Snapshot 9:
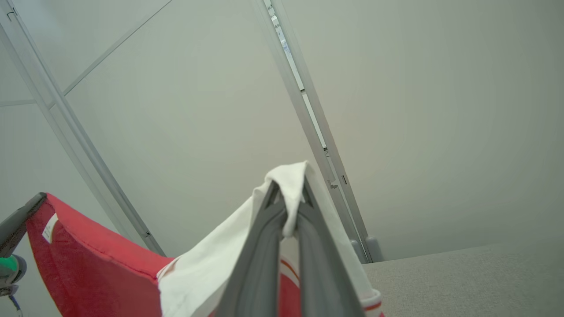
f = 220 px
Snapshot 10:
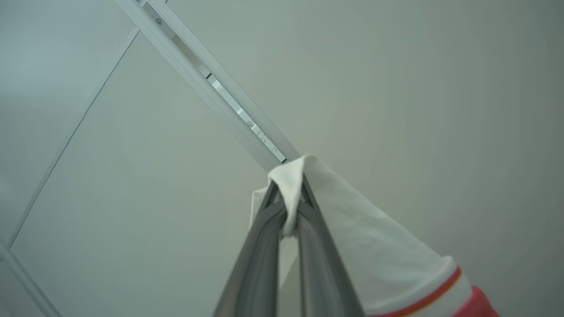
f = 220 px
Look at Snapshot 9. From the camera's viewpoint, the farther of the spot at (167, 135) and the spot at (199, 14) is the spot at (167, 135).
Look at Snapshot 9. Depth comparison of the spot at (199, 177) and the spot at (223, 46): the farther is the spot at (199, 177).
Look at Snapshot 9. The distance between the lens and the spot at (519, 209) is 0.61 m.
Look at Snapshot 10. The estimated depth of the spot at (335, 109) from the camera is 0.44 m.
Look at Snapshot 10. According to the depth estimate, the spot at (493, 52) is 0.37 m from the camera.
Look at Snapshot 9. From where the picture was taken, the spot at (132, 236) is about 1.02 m away.
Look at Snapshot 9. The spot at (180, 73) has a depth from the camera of 0.76 m.
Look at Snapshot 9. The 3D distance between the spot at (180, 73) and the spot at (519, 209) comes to 1.16 m.
